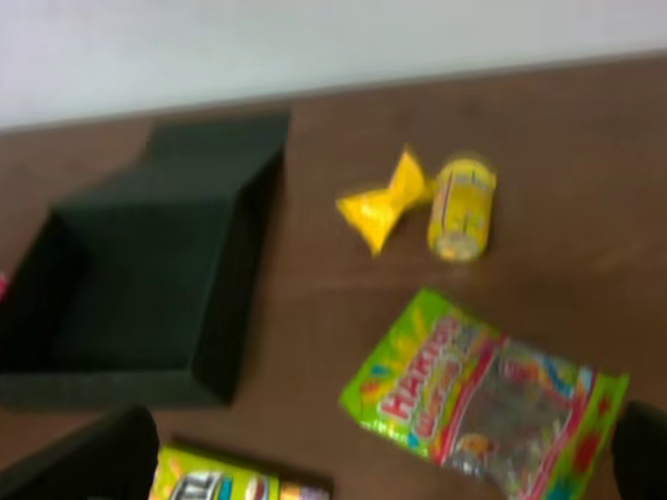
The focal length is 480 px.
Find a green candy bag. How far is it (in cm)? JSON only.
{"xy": [498, 410], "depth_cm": 34.3}
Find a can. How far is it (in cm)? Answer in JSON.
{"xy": [465, 179], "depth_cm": 45.3}
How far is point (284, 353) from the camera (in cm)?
43.1
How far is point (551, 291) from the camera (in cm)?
43.7
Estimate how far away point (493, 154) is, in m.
0.554
